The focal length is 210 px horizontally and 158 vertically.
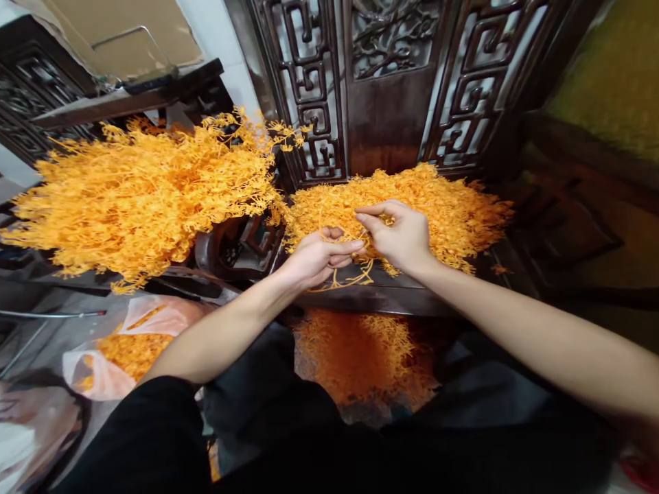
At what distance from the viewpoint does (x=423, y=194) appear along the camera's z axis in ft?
1.774

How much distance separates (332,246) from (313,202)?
38.1 centimetres

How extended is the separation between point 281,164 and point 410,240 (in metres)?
0.520

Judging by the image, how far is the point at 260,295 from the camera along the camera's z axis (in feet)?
0.870

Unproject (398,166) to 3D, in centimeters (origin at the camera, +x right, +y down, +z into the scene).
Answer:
(18.8, -29.7, 63.0)

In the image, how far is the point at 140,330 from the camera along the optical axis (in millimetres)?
541

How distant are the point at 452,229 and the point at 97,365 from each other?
97.3 cm

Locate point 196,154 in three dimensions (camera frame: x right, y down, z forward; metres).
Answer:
(-0.215, -0.199, 0.324)

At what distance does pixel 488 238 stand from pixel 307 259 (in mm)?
473

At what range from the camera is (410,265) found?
279 mm

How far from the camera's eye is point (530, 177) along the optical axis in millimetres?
492

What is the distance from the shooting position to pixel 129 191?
0.331 metres

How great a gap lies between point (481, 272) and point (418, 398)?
465 millimetres

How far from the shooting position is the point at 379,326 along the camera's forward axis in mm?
580

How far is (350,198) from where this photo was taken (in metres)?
0.572

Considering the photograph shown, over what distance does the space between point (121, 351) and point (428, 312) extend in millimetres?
790

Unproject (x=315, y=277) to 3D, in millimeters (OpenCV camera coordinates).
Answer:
(-20, 54, 285)

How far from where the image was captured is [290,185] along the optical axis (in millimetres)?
685
